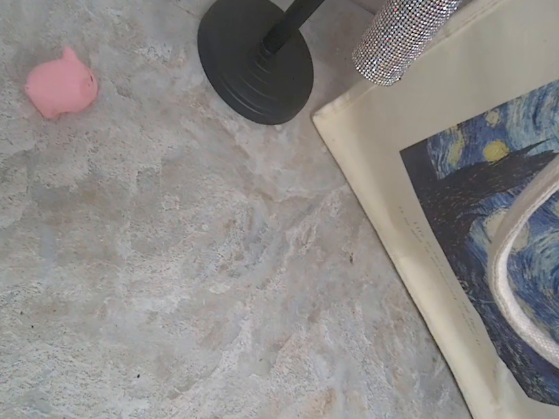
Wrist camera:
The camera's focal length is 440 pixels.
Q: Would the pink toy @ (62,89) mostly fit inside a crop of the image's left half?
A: Yes
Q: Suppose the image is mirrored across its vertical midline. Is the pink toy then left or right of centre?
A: Right
